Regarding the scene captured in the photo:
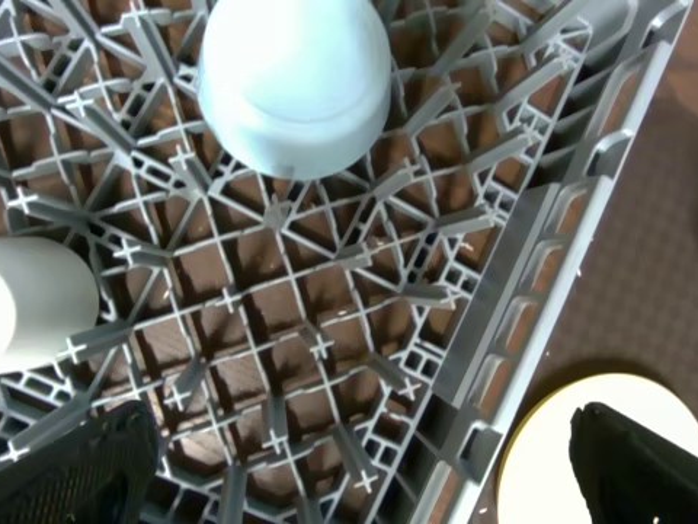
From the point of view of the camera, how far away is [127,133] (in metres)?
0.301

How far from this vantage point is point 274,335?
0.329 metres

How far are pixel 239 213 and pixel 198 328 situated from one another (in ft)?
0.271

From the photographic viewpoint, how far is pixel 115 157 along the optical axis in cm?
30.8

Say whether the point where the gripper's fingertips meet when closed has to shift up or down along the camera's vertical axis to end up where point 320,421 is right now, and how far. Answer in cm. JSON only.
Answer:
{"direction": "down", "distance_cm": 7.8}

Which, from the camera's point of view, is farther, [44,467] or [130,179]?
[130,179]

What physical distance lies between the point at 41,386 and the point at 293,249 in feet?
0.593

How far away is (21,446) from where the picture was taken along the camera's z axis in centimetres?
23.8

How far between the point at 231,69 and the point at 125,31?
0.123m

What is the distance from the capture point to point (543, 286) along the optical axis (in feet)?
0.922

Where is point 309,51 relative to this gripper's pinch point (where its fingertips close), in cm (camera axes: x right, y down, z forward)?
(-2.2, -14.5, 15.4)

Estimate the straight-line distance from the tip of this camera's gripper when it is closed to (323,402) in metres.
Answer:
0.247

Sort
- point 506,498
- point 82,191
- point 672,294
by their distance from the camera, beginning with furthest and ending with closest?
1. point 672,294
2. point 506,498
3. point 82,191

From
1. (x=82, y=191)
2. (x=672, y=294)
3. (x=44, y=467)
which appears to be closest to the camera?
(x=44, y=467)

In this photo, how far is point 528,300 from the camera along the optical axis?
0.287 m

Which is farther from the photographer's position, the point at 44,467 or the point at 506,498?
the point at 506,498

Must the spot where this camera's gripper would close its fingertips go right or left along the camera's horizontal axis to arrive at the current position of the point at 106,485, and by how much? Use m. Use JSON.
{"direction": "left", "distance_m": 0.042}

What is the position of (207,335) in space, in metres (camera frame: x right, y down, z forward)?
(-0.096, 0.050, 0.322)

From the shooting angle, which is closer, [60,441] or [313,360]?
[60,441]

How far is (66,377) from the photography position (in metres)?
0.297

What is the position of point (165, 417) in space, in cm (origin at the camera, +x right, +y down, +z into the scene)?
(-12.3, 10.3, 31.6)

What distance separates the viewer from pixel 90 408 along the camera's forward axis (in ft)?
0.977

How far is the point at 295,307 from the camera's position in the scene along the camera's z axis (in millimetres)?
331

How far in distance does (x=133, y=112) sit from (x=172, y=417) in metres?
0.204

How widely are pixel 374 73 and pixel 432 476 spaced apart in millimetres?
242

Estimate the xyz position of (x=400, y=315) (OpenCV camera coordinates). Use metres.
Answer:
(0.038, 0.039, 0.343)

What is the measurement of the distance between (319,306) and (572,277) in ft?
0.543
